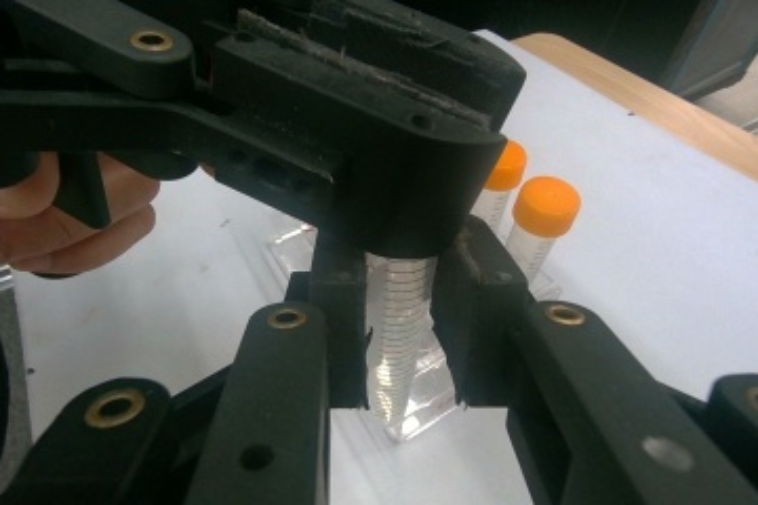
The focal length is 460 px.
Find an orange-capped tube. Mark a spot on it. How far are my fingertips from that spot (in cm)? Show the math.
Where the fingertips would meet: pixel (402, 279), depth ≈ 11.2 cm
Orange-capped tube: pixel (548, 203), depth ≈ 15.5 cm
Ahead = object depth - fingertip depth = 15.5 - 11.2 = 4.3 cm
Right of the fingertips ≈ 5.3 cm
Down from the fingertips ≈ -2.3 cm
Straight-line distance = sqrt(ahead^2 + right^2 + down^2) = sqrt(4.3^2 + 5.3^2 + (-2.3)^2) = 7.2 cm
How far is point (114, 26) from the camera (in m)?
0.084
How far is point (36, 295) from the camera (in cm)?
27.3
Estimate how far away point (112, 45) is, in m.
0.080
